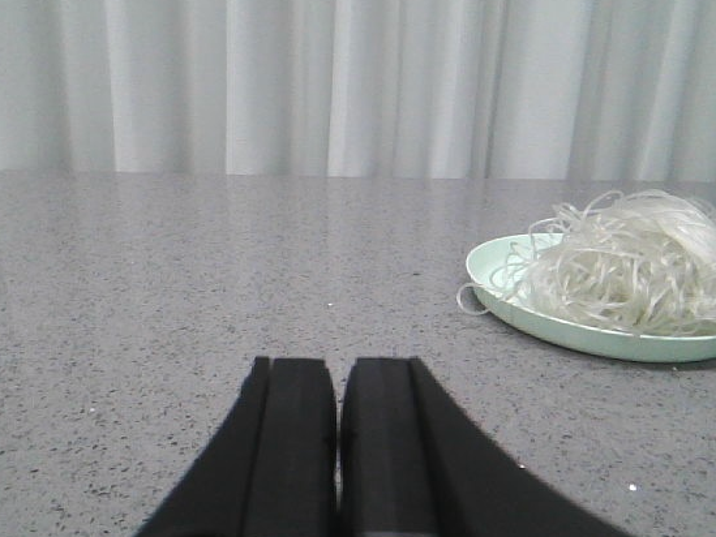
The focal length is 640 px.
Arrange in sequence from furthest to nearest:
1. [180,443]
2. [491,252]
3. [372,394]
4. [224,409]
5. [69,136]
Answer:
[69,136], [491,252], [224,409], [180,443], [372,394]

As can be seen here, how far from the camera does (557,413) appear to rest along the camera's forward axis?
12.22 inches

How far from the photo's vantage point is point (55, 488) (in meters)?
0.25

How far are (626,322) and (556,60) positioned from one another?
0.51 meters

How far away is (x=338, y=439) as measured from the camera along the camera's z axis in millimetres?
102

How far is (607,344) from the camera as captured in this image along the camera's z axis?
353 mm

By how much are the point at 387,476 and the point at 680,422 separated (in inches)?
10.60

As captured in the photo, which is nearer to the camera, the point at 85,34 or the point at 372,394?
the point at 372,394

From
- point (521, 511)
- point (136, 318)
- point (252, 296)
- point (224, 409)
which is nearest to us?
point (521, 511)

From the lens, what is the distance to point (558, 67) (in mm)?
774

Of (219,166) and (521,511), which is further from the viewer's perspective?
(219,166)

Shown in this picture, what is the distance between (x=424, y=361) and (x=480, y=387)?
0.119 feet

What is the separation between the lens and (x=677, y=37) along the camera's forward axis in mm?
769

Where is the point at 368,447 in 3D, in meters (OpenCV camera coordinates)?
(0.001, 0.025, 0.092)

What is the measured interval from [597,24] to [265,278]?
0.56 meters

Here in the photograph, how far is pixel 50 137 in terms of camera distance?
0.78m

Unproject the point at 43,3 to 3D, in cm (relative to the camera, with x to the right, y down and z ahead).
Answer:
(-36.1, -30.5, 72.5)

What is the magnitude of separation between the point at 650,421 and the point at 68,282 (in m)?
0.37

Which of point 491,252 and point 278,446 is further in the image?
point 491,252

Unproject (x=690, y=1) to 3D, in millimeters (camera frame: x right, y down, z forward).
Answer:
(389, -313, 759)

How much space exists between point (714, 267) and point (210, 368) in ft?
0.89

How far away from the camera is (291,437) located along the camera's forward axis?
0.299ft

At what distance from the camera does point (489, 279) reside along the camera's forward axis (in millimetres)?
450
